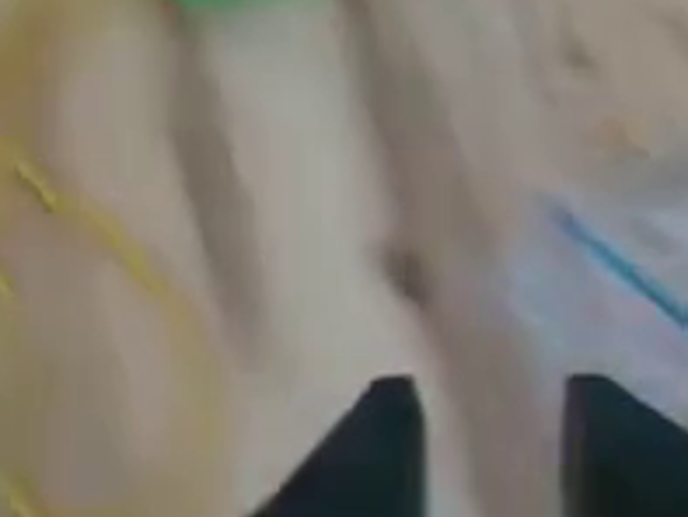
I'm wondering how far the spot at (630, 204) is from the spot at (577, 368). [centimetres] They're about 3.3 cm apart.
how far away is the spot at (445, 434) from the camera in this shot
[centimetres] Roughly 18.5 cm.
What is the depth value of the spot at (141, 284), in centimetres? It's roughly 19.0 cm from the lens.
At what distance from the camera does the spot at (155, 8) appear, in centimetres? Depth: 20.8 cm.
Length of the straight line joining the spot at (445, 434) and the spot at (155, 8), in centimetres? About 9.3 cm apart.
